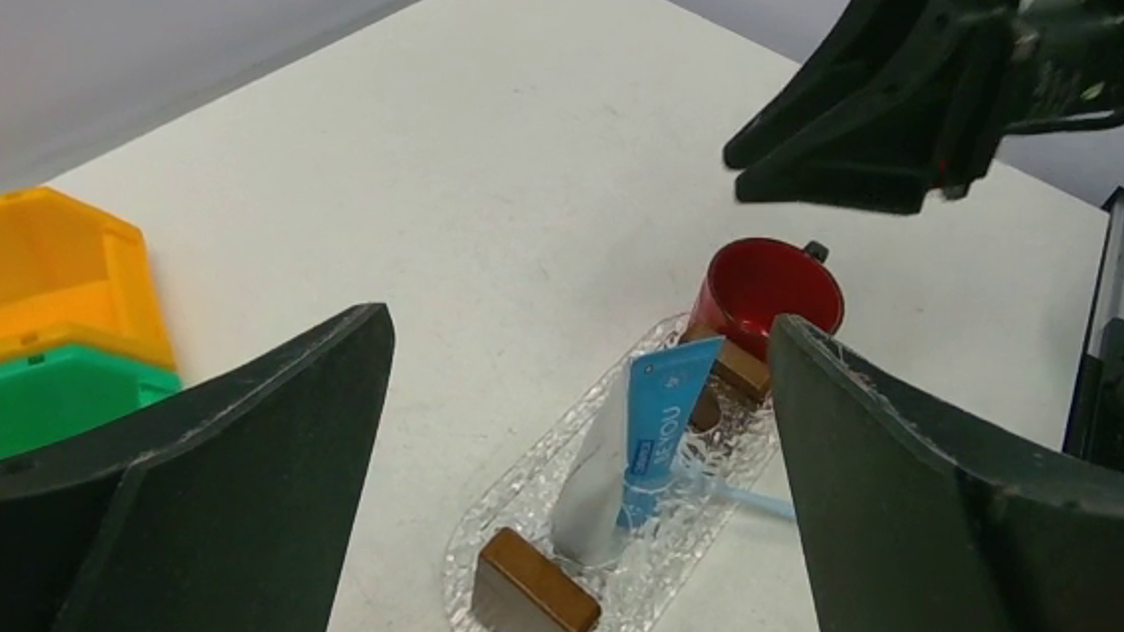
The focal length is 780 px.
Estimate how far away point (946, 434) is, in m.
0.09
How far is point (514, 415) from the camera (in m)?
0.49
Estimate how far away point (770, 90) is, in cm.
81.4
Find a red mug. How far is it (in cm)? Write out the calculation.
Location: (758, 280)
Opposite edges: (709, 271), (840, 321)
Apparent size = √((840 − 709)² + (321 − 271)²) = 140 px
Physical size ≈ 8.8 cm
Depth = focal length × physical size ÷ apparent size = 780 × 8.8 ÷ 140 = 49.0 cm
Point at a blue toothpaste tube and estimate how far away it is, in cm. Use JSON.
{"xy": [667, 379], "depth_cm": 35.1}
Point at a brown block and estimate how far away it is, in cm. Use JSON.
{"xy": [530, 605], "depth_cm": 34.1}
